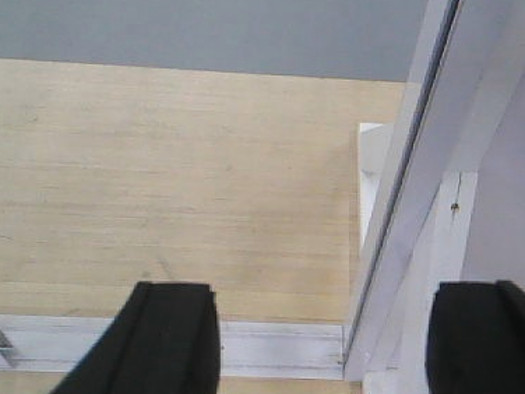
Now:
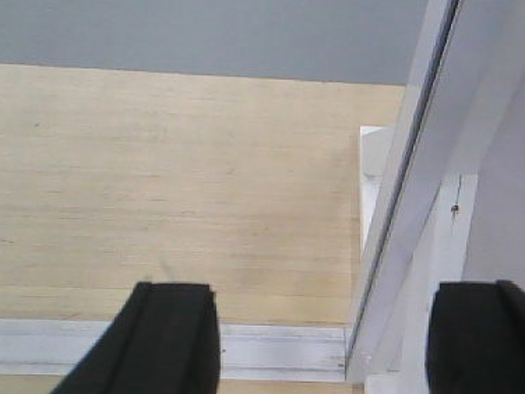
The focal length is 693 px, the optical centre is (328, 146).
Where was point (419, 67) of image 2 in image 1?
[419, 66]
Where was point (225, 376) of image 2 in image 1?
[224, 373]
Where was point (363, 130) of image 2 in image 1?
[362, 127]
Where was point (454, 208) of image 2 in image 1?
[454, 207]
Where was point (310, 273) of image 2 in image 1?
[309, 270]
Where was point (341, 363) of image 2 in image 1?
[339, 361]
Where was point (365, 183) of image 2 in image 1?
[363, 180]
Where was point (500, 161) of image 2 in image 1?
[500, 160]
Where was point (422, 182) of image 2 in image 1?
[421, 181]
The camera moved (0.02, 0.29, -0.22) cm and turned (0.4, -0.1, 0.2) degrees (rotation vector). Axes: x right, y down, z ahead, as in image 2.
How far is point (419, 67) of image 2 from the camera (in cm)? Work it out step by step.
Same point in image 1: (419, 66)
Lens distortion: small
Without the rotation = (419, 66) rotated by (-0.4, 0.1, -0.2) degrees = (420, 71)
Shift in y = 71 − 67 = 4 px, too small to triangulate
Estimated depth ≈ 55.1 cm
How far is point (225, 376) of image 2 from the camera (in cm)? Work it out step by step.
Same point in image 1: (224, 373)
Lens distortion: small
Without the rotation = (224, 373) rotated by (-0.4, 0.1, -0.2) degrees = (226, 379)
Shift in y = 379 − 376 = 3 px, too small to triangulate
Estimated depth ≈ 103.4 cm
